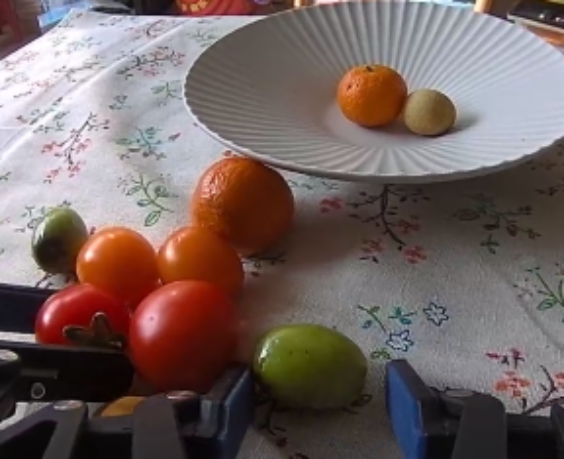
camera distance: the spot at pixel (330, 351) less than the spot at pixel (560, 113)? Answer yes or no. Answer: Yes.
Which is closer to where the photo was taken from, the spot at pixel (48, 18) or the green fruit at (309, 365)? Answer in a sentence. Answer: Looking at the spot at pixel (48, 18) and the green fruit at (309, 365), what sits nearer the lens is the green fruit at (309, 365).
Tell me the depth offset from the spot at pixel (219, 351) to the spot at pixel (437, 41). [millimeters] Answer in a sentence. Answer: Relative to the spot at pixel (219, 351), the spot at pixel (437, 41) is further back by 149 mm.
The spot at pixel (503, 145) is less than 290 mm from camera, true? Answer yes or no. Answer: Yes.
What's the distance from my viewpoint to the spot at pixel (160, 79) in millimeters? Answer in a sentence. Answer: The distance from the camera to the spot at pixel (160, 79) comes out to 355 mm.
